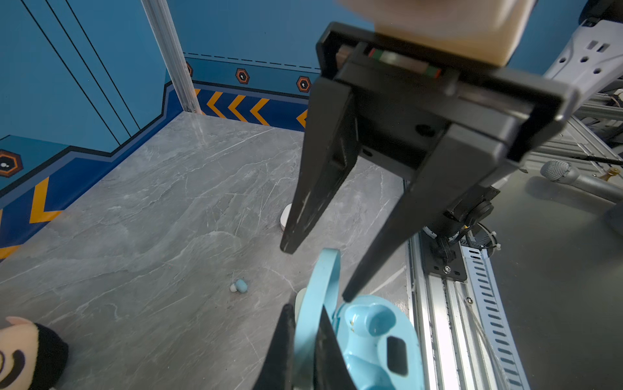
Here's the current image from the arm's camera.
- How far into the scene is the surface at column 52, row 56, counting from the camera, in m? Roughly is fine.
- About 0.43 m from the camera.
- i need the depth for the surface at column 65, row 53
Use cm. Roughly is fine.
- Roughly 45 cm from the viewpoint.
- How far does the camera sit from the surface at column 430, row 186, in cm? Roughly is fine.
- The camera is 8 cm from the surface at column 430, row 186.
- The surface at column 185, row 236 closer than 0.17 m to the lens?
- No
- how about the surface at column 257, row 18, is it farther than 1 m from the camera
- No
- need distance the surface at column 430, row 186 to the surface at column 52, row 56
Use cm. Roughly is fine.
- It's about 69 cm.
